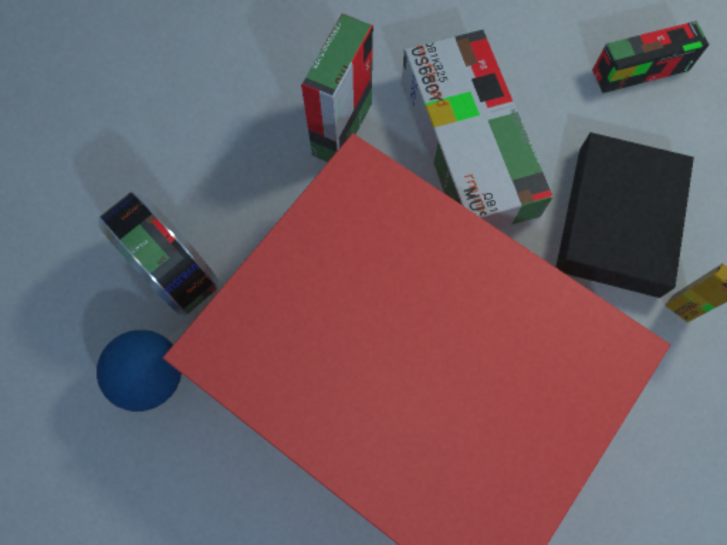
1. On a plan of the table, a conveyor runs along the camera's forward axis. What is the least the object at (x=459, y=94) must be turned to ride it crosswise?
About 73°.
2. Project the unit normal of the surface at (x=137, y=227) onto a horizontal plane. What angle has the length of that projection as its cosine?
About 86°.
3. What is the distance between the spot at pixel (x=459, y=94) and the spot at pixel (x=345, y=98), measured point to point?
About 3.6 inches.
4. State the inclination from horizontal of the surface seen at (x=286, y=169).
About 0°.
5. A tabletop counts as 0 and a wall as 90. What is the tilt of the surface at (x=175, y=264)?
About 41°.
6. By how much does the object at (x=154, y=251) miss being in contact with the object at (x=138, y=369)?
About 0.7 inches.
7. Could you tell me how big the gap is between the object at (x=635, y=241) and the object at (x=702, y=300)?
About 0.2 inches.
